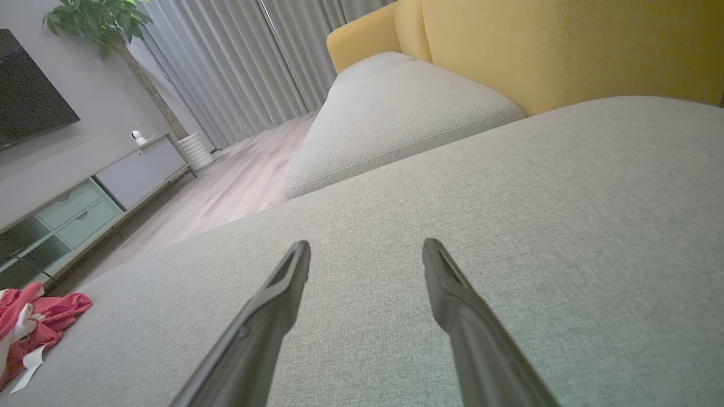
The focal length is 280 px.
Need depth of the surface at [615, 357] from the camera.
A) 0.25 m B) 0.13 m

B

Need depth of the surface at [486, 287] from the camera.
A) 0.37 m B) 0.73 m C) 0.19 m

C

Need depth of the surface at [211, 55] from the camera.
A) 5.36 m B) 3.20 m

B

Need depth of the surface at [240, 158] from the camera.
A) 19.65 m B) 10.25 m C) 5.34 m D) 2.79 m

D

Need depth of the surface at [592, 109] from the camera.
A) 0.20 m B) 0.35 m

B

